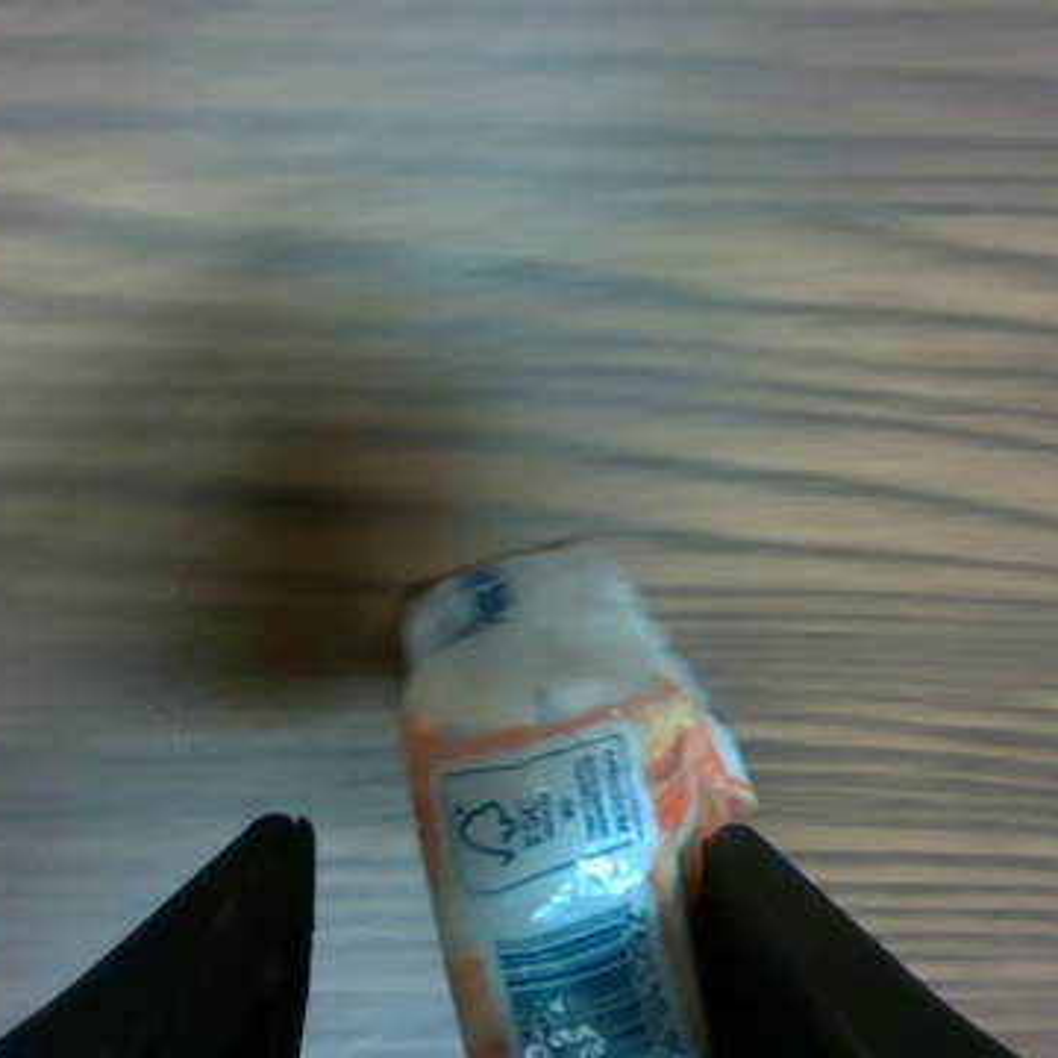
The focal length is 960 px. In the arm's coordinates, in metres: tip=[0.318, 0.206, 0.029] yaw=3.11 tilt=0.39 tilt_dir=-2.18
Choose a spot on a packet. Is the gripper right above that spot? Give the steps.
Packet: pixel (577, 780)
Where the gripper would land: (513, 875)
Gap right in the image ≈ 0.003 m
Gap up in the image ≈ 0.015 m
Image right, in the arm's axes = (cos(yaw), sin(yaw)) = (cos(3.11), sin(3.11)) = (-1.000, 0.032)
Image up, in the arm's axes = (-sin(yaw), cos(yaw)) = (-0.032, -1.000)
Move = gap right * image right + gap up * image up = 0.003 * (-1.000, 0.032) + 0.015 * (-0.032, -1.000) = (-0.003, -0.015) m
Goal = tip + move = (0.318, 0.206) + (-0.003, -0.015) = (0.315, 0.191) m
Length of the move = sqrt((-0.003)^2 + (-0.015)^2) = 0.015 m
Lined up (within 0.02 m)? 0.015 < 0.02, so yes
